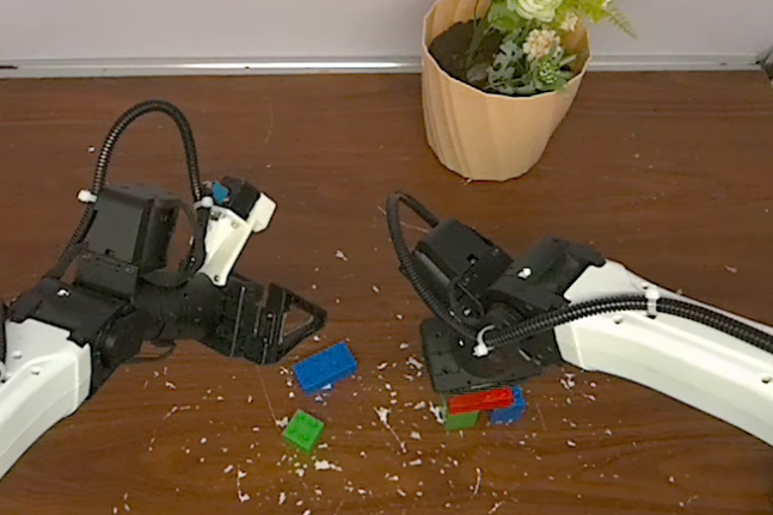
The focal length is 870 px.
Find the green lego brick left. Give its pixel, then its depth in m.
(304, 430), 0.884 m
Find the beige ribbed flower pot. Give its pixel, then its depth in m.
(479, 134), 1.003 m
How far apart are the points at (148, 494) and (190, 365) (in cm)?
14.1
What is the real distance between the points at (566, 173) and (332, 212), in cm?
31.0
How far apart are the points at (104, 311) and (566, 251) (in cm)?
33.3
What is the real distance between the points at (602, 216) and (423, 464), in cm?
38.7
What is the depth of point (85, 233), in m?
0.679
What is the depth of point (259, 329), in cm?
72.6
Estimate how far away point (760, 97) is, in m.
1.258
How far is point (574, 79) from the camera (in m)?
0.974
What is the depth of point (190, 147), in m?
0.733
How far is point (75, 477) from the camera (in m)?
0.877
